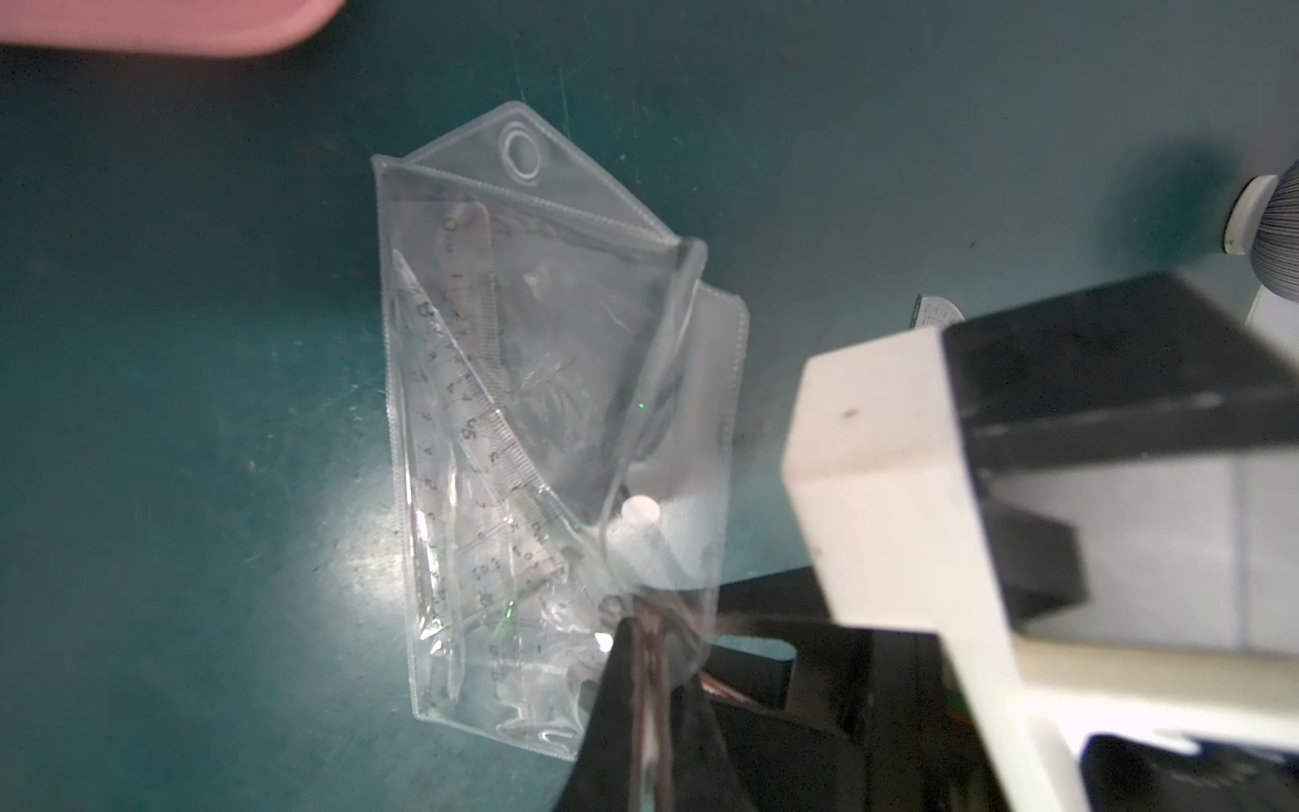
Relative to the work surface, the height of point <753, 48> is 0.000 m.
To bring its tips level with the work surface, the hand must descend 0.070 m.
